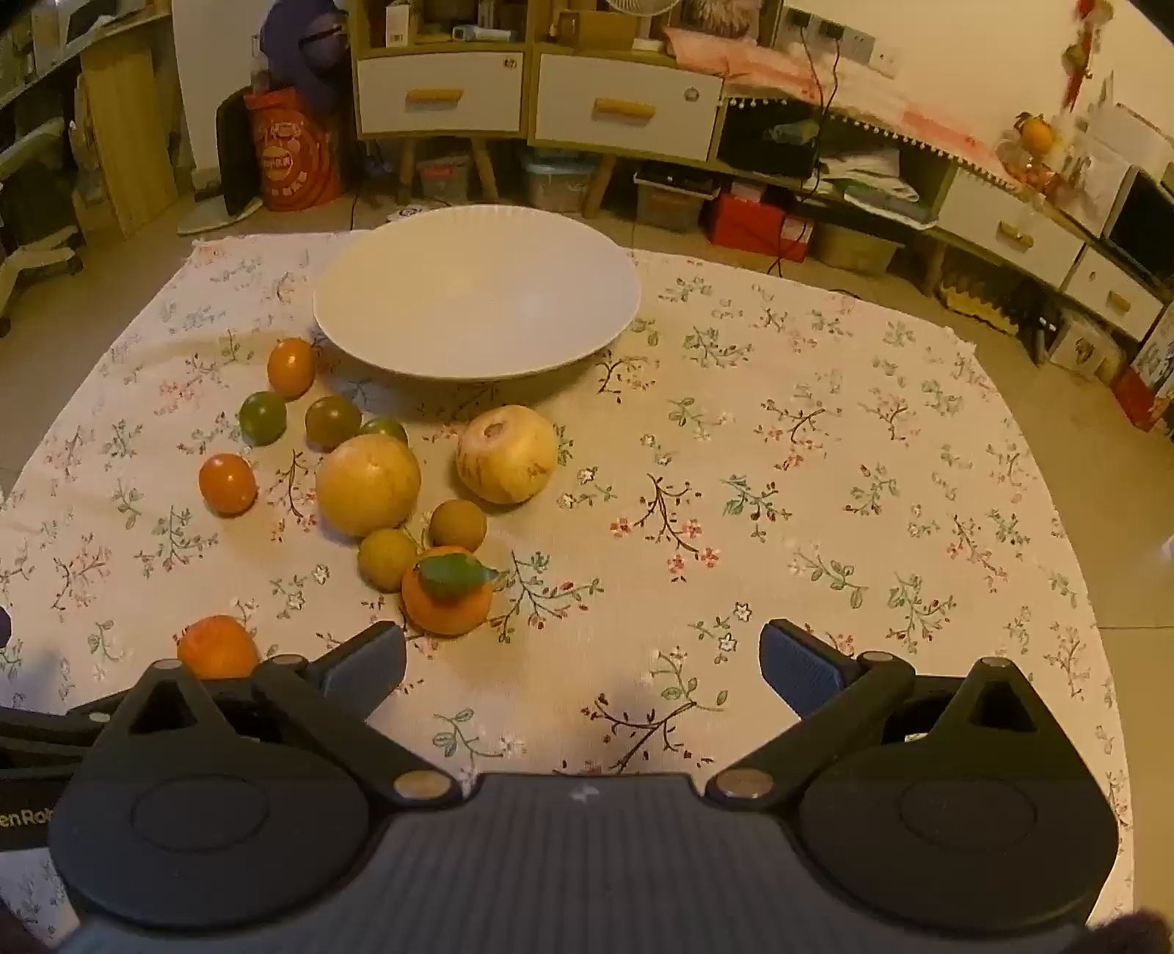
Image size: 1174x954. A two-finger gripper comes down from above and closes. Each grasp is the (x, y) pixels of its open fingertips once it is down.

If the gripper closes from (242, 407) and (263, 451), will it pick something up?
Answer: Yes

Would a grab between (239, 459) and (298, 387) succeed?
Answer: No

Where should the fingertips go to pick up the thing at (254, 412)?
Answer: [[226, 436], [300, 398]]

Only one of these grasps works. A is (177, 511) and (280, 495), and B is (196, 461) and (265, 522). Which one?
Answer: B

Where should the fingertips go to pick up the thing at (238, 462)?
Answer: [[187, 500], [274, 475]]

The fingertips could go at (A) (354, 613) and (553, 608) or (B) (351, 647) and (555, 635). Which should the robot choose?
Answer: A

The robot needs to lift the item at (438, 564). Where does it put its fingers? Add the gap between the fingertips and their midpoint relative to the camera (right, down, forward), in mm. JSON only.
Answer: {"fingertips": [[382, 615], [523, 603]], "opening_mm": 61, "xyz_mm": [-55, 47, 223]}

